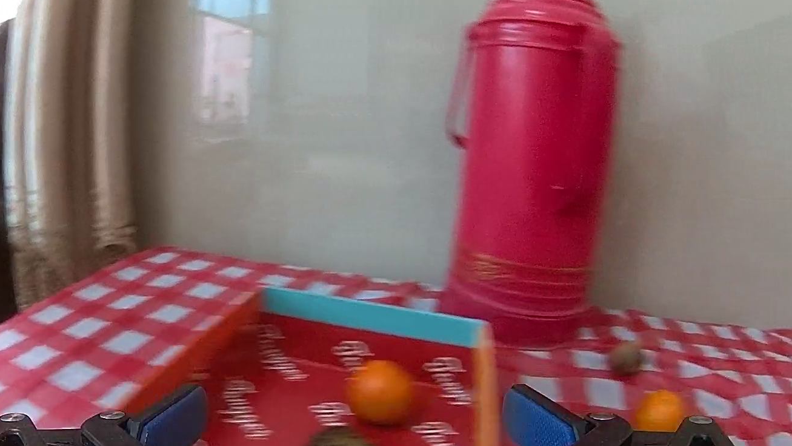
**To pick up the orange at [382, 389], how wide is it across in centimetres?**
Probably around 4.2 cm.

